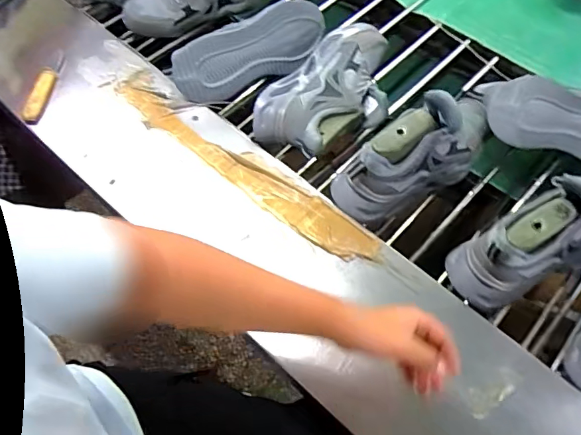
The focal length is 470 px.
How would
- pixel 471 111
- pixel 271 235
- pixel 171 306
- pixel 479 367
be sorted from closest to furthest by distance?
pixel 171 306
pixel 479 367
pixel 271 235
pixel 471 111

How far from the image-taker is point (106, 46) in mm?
890

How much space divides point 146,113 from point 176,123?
5.8cm

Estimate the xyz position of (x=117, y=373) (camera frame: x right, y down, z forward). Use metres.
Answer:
(-0.227, 0.204, 0.620)

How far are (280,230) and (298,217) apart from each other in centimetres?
3.4

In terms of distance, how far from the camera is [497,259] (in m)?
0.624

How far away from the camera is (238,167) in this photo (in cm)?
77.0

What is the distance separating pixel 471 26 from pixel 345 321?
76.5 cm

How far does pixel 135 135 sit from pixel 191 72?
14.1 cm

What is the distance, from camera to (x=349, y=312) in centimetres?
47.9

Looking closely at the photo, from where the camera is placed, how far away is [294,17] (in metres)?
0.840

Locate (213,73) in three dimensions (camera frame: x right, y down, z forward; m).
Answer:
(-0.130, -0.241, 0.797)

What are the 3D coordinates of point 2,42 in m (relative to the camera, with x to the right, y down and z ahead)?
(-0.561, -0.340, 0.923)

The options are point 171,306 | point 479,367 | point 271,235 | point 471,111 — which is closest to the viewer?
point 171,306

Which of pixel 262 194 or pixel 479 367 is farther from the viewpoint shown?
pixel 262 194

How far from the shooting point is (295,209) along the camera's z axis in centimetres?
72.8

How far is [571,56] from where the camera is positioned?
3.176 ft

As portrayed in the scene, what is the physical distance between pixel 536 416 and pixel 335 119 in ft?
1.666

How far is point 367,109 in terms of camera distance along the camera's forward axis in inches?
31.71

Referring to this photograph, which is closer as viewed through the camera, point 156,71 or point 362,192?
point 362,192

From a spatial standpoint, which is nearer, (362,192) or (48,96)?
(362,192)

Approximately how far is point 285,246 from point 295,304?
22.8 centimetres

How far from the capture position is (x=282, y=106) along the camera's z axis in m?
0.793
